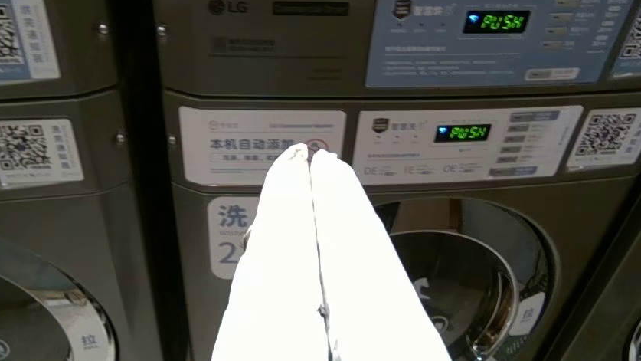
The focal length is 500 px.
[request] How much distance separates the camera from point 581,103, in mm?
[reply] It's about 648 millimetres away.
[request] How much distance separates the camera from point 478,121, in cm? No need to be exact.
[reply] Looks like 63 centimetres.
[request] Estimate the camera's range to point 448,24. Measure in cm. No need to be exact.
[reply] Point 448,24 sits about 55 centimetres away.
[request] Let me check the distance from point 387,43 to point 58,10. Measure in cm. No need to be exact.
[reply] 34 centimetres or so.
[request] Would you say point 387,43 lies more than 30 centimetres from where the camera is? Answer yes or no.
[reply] yes
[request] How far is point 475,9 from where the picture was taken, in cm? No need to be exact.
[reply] Depth: 54 centimetres.
